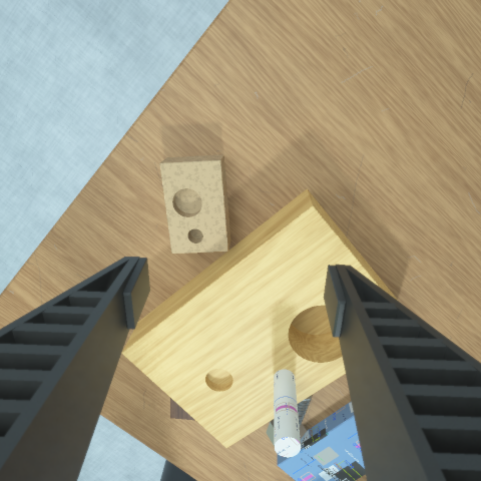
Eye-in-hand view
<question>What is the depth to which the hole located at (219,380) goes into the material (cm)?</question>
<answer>0.9</answer>
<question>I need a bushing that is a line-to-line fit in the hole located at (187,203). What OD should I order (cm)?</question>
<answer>2.2</answer>
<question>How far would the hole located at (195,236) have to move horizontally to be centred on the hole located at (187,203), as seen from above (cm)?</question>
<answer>2.6</answer>
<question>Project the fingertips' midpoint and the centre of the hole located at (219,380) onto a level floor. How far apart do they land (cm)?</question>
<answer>17.8</answer>
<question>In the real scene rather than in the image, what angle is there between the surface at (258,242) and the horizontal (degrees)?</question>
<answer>89</answer>
